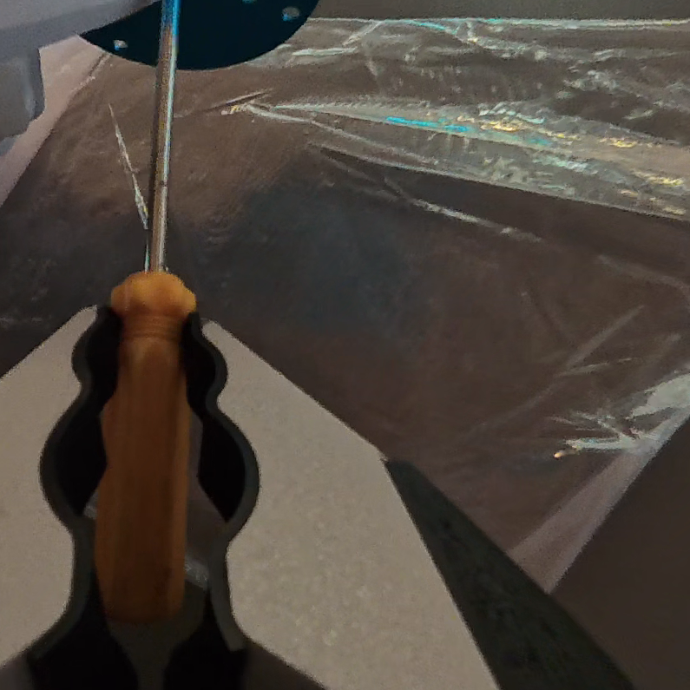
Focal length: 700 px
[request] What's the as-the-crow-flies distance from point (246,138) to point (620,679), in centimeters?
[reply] 18.8 centimeters
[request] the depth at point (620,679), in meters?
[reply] 0.074 meters
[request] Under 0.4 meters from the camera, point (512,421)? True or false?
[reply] true
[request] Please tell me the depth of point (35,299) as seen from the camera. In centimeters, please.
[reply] 21.5 centimeters
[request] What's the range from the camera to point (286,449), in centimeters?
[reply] 9.7 centimeters
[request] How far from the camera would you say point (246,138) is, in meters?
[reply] 0.225 meters
